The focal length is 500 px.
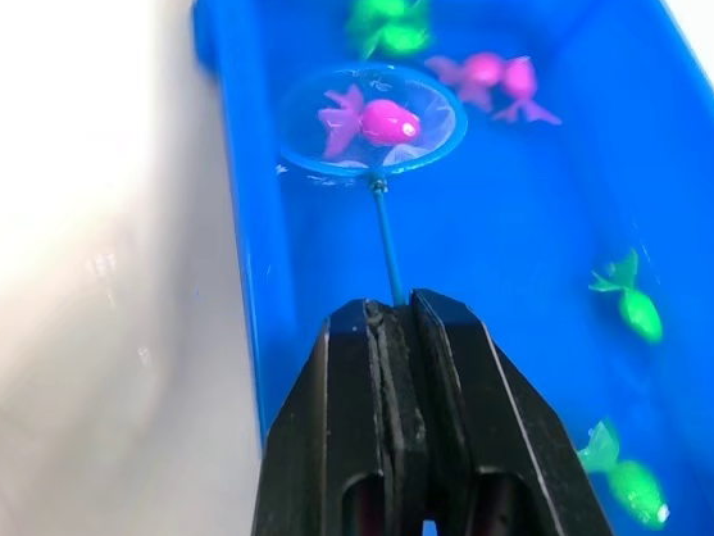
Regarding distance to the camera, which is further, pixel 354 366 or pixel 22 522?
pixel 22 522

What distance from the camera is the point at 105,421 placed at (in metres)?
0.171

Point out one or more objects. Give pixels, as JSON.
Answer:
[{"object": "net", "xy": [386, 244]}]

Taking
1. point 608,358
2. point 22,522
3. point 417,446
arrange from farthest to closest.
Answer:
point 608,358, point 22,522, point 417,446

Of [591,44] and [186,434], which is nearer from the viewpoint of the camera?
[186,434]

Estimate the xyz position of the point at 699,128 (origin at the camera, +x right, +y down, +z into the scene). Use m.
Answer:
(0.147, -0.060, 0.211)

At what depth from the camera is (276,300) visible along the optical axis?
11.7cm

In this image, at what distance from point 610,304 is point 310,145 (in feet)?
0.516

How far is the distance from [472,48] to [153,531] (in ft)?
0.862

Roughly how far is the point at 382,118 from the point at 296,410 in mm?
138

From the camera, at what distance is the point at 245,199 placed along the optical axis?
138 millimetres

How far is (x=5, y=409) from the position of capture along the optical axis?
6.56 inches

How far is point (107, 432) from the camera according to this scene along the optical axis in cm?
16.9

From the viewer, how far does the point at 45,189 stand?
0.203m

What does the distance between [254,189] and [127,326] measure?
83mm

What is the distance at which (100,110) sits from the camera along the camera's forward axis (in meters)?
0.225

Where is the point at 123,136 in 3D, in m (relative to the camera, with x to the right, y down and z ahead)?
(-0.103, -0.058, 0.221)

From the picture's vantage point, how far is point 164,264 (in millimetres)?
199
